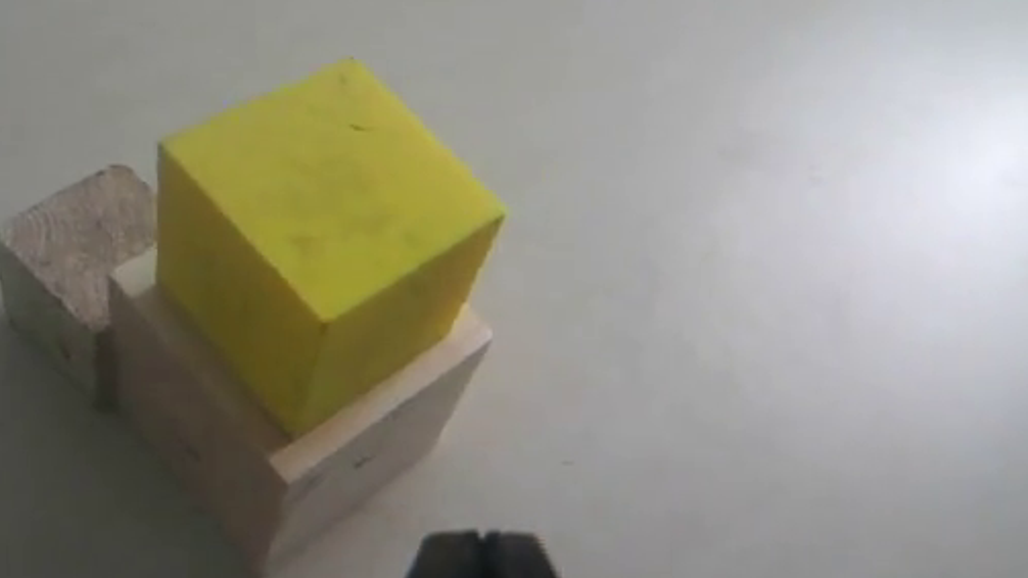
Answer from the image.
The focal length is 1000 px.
[request] Which piece, left or right, would the brownish grained cube located at column 60, row 252 land in if the picture were sliced top to bottom at a point between the bright yellow cube located at column 328, row 233 and the brownish grained cube located at column 60, row 252?
Options: right | left
[reply] left
[request] With the origin at the large pale wood cube located at column 272, row 487 and x increasing to the right in the image, is the brownish grained cube located at column 60, row 252's x coordinate negative or positive?
Options: positive | negative
[reply] negative
[request] Swinging the camera left or right: which one points it more away from the bright yellow cube located at column 328, row 233?
Options: left | right
[reply] right
[request] If rows were numbered upward starting from the bottom edge, which of the large pale wood cube located at column 272, row 487 or the brownish grained cube located at column 60, row 252 would be in a lower-numbered row?
Options: the brownish grained cube | the large pale wood cube
[reply] the large pale wood cube
